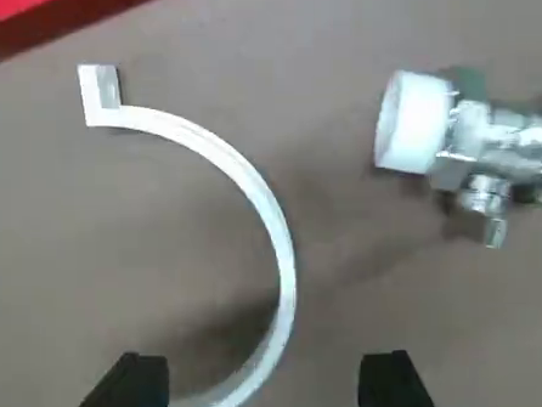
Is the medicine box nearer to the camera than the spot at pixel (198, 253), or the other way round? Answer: Not in view
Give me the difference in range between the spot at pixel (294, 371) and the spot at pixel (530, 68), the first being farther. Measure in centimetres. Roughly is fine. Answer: 3
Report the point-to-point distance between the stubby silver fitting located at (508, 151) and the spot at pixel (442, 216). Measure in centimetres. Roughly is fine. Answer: 6
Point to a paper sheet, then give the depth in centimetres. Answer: Not in frame
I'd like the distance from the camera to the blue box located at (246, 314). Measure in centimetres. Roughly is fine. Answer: No blue box in this image
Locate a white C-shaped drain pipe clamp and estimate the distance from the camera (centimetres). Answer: (281, 236), 22 centimetres
